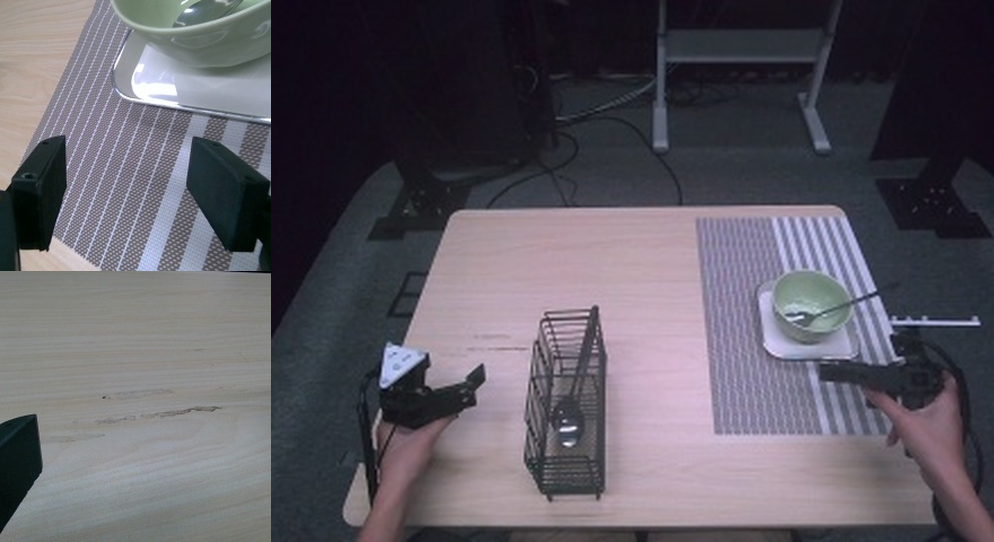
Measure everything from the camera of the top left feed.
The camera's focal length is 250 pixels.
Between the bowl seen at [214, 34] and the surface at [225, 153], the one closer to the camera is the surface at [225, 153].
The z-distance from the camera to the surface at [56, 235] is 19 centimeters.
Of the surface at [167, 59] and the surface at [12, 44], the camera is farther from the surface at [12, 44].
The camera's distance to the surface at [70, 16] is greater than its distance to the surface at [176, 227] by 15 centimeters.
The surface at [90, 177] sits 19 centimeters from the camera.
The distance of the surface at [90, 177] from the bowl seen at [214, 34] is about 13 centimeters.
